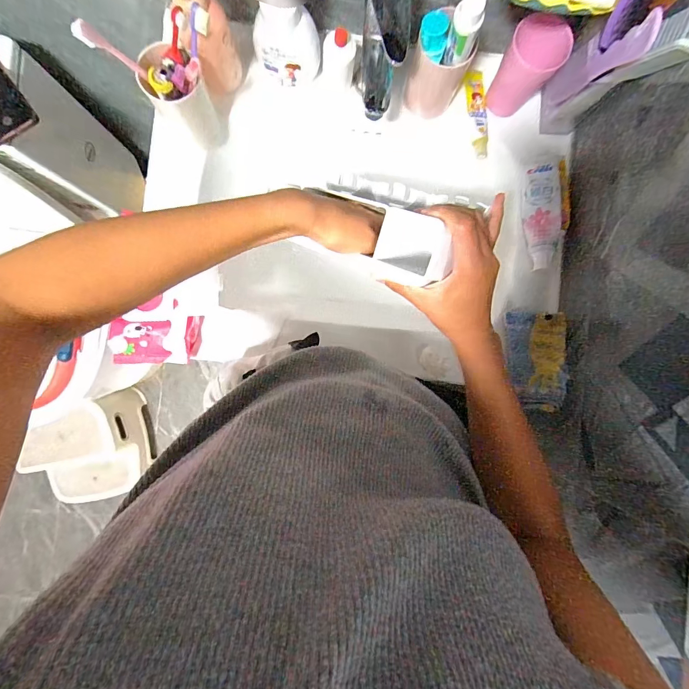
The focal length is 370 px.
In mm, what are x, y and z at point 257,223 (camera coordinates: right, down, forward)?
(-68, -95, 287)

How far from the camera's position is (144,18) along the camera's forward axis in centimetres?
50.3

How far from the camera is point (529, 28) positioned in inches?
16.99

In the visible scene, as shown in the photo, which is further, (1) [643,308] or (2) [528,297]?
(2) [528,297]

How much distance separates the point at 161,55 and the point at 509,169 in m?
0.466

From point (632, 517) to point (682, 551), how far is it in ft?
0.167

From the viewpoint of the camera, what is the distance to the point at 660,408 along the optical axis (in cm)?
36.0

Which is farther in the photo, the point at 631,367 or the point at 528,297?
the point at 528,297

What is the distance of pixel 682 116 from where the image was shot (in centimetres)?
36.2

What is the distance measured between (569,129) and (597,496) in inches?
18.87

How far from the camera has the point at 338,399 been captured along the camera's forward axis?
1.027 feet

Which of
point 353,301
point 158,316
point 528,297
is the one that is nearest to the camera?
point 158,316

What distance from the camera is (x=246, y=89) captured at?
51.0 cm

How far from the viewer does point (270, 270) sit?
0.630 m

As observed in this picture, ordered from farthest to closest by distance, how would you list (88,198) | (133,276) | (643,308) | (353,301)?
1. (88,198)
2. (353,301)
3. (643,308)
4. (133,276)

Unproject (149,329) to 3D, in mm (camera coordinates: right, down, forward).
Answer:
(-245, -20, 464)

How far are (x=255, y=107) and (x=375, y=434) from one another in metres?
0.490

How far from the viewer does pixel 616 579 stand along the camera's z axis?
0.383 meters

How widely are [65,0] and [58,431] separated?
94.7 centimetres

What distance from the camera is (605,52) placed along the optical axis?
15.70 inches

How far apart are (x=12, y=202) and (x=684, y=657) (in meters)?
1.375

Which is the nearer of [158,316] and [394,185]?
[394,185]

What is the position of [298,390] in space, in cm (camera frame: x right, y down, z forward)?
(-3.8, 3.8, 30.7)
